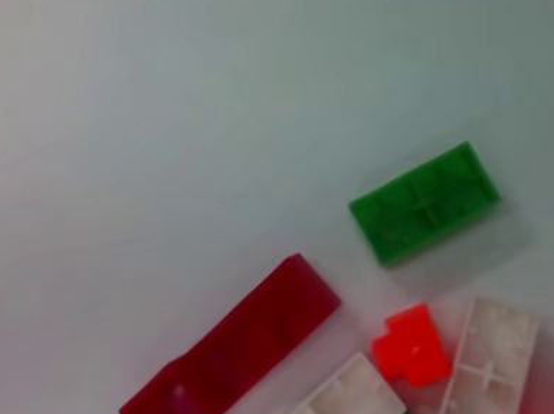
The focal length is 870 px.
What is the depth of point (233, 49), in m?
0.22
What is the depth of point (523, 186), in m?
0.21
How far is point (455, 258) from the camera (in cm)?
20.5
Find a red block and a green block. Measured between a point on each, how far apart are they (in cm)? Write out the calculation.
Red block: pixel (196, 385), depth ≈ 18.9 cm
Green block: pixel (439, 197), depth ≈ 20.4 cm
Difference in the image plane ≈ 6.6 cm
Depth difference = 20.4 − 18.9 = 1.5 cm
Distance = √(difference in the image plane² + depth difference²) = √(6.6² + 1.5²) = 6.8 cm
